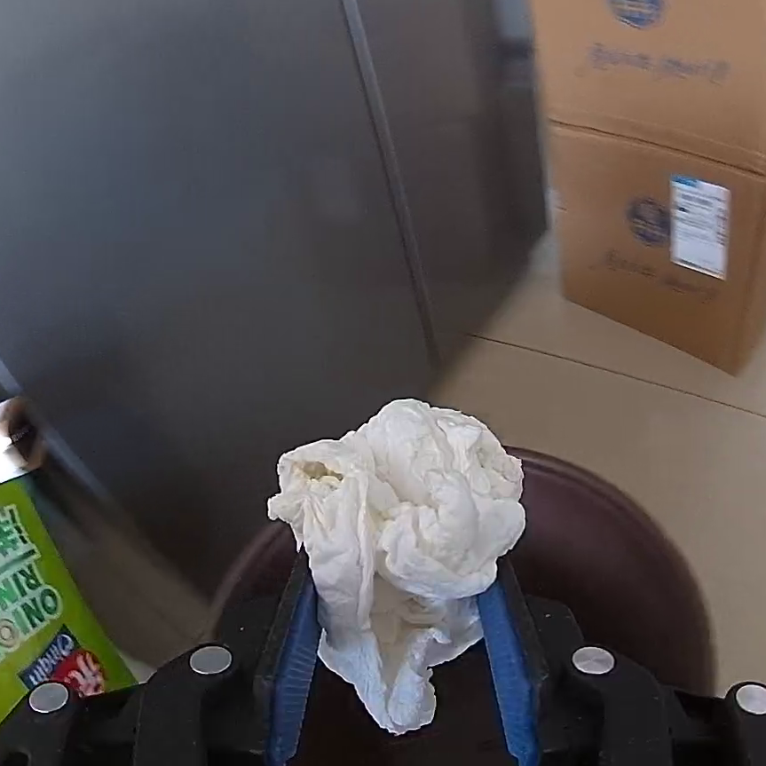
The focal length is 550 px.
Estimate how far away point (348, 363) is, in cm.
56.6
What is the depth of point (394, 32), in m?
0.47
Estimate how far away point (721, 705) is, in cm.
6.5
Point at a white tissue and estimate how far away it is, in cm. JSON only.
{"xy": [403, 515], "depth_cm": 10.1}
